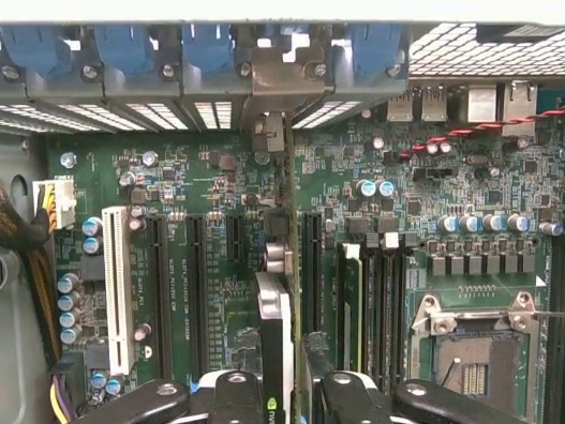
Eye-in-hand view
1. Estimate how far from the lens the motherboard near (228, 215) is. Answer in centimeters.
22.1 cm
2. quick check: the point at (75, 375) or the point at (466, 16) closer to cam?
The point at (466, 16)
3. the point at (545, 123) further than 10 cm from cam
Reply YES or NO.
YES
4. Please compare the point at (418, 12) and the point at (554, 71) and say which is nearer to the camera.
The point at (418, 12)
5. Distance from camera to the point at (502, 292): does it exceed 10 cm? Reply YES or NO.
YES
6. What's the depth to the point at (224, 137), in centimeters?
22.0 cm
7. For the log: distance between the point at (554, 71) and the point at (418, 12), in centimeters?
15.5 cm
